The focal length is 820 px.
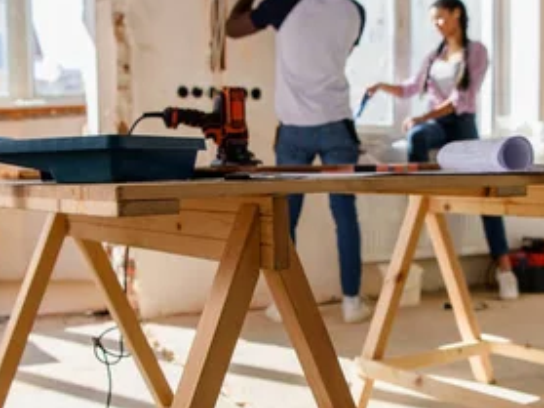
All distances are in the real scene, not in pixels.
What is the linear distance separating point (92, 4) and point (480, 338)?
7.72ft

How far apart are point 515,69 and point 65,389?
3.46 metres

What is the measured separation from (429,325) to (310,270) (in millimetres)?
754

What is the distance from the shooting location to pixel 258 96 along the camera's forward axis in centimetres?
406

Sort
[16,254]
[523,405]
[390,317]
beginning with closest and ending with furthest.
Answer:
[523,405] < [390,317] < [16,254]

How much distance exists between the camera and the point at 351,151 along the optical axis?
372 centimetres

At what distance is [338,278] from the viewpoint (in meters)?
4.25

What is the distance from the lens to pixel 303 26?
3.60 metres

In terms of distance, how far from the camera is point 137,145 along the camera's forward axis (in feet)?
3.70

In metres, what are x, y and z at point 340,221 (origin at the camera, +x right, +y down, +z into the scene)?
(0.31, 0.08, 3.74)

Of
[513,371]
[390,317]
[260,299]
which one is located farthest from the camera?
[260,299]

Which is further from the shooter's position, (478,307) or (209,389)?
(478,307)

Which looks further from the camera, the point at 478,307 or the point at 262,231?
the point at 478,307

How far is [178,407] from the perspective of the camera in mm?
1169

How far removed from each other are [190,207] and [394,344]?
6.83 ft

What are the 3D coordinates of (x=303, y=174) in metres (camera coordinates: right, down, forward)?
(0.05, -0.04, 1.29)

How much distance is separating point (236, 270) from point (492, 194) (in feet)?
2.23

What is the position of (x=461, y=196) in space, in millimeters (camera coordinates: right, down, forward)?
(488, -20, 2110)

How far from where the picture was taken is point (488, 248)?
468 centimetres

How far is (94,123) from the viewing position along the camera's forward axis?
3916 millimetres

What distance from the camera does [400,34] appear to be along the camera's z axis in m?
4.79

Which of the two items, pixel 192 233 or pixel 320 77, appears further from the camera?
pixel 320 77

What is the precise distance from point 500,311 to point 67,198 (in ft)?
10.6
